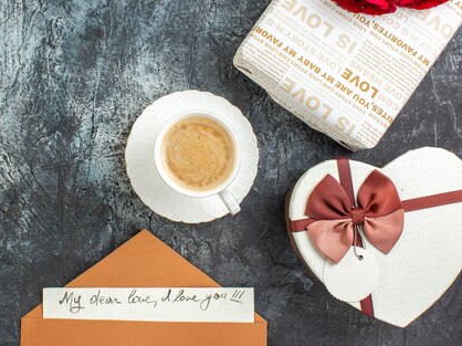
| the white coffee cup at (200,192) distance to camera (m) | 0.730 |
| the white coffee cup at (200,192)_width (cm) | 7.8 |
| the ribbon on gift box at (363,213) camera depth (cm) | 73.1 |
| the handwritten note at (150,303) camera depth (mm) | 782 |
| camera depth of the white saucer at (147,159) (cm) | 76.5 |
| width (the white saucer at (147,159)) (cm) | 12.8 |
